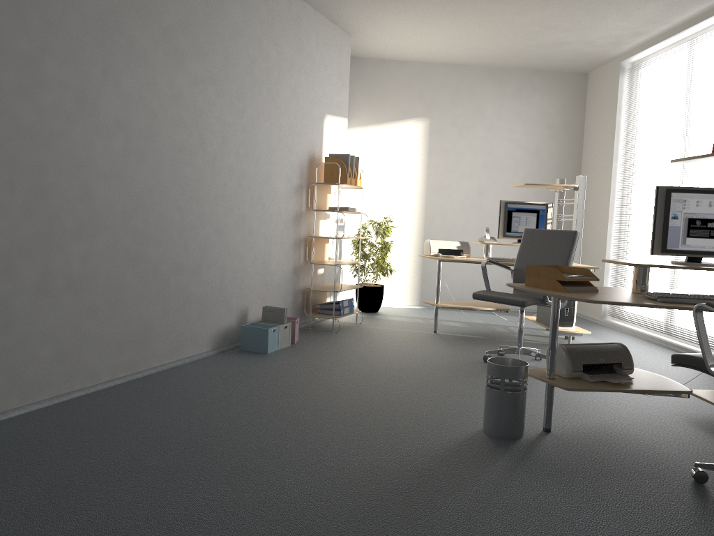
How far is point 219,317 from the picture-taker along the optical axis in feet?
15.5

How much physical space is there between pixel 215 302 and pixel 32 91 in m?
2.02

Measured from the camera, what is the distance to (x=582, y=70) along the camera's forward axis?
7545 mm

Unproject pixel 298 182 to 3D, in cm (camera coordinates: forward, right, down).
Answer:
(573, -54, -79)

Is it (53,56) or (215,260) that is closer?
(53,56)

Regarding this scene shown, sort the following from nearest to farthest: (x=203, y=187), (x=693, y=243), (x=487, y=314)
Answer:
1. (x=693, y=243)
2. (x=203, y=187)
3. (x=487, y=314)

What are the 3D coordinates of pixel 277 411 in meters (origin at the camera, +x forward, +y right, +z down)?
(3.34, -0.43, 0.77)

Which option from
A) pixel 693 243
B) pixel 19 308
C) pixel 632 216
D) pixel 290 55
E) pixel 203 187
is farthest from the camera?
pixel 632 216

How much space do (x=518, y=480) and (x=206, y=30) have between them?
352 cm

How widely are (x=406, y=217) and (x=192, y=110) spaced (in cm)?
382

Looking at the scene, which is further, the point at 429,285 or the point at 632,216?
the point at 429,285

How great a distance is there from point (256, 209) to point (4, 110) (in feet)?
7.64

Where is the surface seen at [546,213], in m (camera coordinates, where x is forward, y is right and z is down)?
(6.06, 1.85, -0.54)

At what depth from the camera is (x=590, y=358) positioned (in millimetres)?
3228

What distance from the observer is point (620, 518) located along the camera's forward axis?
2278 millimetres

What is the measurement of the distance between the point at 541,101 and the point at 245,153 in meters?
4.34

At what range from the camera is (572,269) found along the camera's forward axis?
3.38 metres

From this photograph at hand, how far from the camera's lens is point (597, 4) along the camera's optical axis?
5321mm

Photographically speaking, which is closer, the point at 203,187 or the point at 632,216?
the point at 203,187

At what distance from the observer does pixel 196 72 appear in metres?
4.24

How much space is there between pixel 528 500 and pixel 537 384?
6.19ft

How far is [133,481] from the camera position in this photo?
2.39 metres

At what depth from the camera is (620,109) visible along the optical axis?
6.90 m
